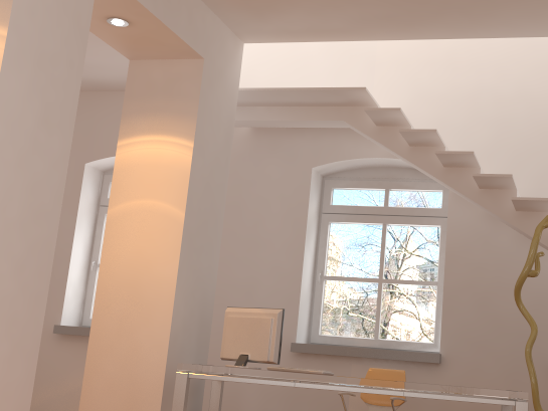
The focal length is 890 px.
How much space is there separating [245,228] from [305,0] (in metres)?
2.68

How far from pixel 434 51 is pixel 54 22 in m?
4.23

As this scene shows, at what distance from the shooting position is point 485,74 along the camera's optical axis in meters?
7.97

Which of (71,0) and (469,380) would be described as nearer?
(71,0)

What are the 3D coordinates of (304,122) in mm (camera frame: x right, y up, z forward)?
(265, 732, 7793)

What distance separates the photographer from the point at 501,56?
26.1ft

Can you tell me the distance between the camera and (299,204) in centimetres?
832

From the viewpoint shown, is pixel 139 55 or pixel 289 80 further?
pixel 289 80

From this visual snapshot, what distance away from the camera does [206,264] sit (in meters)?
6.92

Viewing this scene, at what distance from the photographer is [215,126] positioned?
6989mm

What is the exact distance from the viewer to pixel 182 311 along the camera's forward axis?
21.5ft

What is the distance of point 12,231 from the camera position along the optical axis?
4.68m

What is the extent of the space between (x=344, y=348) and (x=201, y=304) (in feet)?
5.20

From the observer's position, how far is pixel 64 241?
9081 millimetres

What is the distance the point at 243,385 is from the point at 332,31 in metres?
3.29

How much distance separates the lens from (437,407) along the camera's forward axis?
7.53 metres

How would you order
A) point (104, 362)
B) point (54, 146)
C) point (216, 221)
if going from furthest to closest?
1. point (216, 221)
2. point (104, 362)
3. point (54, 146)

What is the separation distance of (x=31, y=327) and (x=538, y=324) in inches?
170

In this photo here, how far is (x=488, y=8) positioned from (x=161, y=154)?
2618mm

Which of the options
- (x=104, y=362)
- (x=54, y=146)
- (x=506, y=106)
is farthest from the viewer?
(x=506, y=106)

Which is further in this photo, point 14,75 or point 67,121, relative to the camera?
point 67,121

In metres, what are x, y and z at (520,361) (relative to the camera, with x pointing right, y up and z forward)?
(2.06, -1.30, 7.37)

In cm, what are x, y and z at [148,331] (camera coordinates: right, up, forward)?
(-88, -89, 645)
